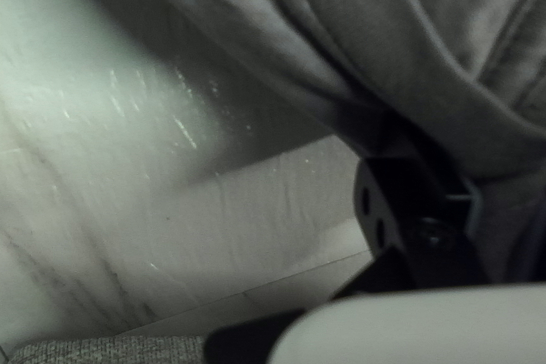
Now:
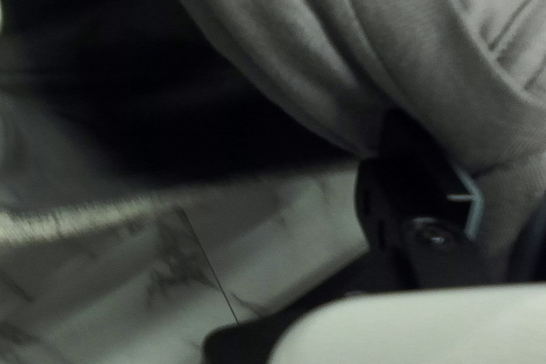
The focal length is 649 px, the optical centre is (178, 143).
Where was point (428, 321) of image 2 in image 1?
on the gripper
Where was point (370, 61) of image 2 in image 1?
moved
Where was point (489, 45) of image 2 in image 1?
moved
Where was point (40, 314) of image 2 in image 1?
out of view
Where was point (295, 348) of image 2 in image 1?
on the gripper
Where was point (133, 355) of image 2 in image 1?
out of view
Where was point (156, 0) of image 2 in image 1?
out of view
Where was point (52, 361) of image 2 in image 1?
out of view
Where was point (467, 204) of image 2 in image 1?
on the gripper
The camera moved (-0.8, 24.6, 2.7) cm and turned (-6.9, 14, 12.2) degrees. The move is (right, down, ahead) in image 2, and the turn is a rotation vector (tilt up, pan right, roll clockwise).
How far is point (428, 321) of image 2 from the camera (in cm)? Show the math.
Same point in image 1: it moves with the camera, so can't triangulate
Depth: about 7.6 cm
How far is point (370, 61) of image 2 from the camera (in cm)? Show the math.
Same point in image 1: it moved, so can't triangulate
Depth: about 12.6 cm
